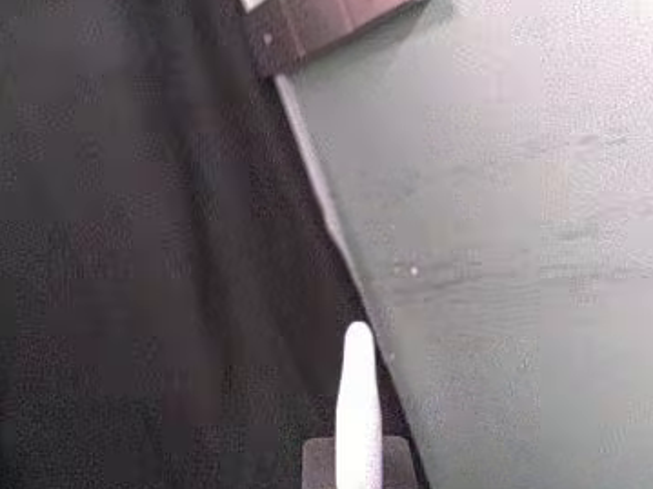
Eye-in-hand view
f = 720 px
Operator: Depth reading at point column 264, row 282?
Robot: 0.946 meters
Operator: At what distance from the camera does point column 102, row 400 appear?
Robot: 0.878 meters
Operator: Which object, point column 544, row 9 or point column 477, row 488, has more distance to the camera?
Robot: point column 477, row 488
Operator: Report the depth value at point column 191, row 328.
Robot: 0.923 meters
